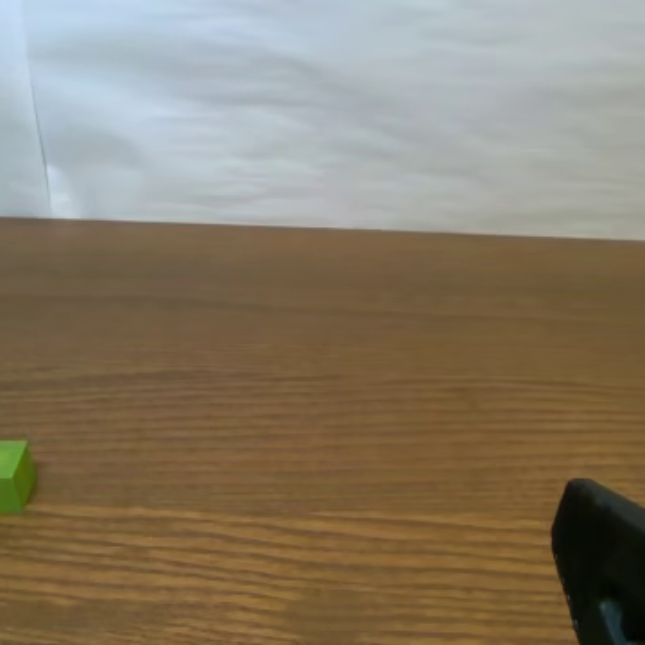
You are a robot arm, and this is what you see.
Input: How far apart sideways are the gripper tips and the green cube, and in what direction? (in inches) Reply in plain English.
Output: Probably 5 inches to the left.
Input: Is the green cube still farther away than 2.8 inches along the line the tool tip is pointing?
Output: Yes.
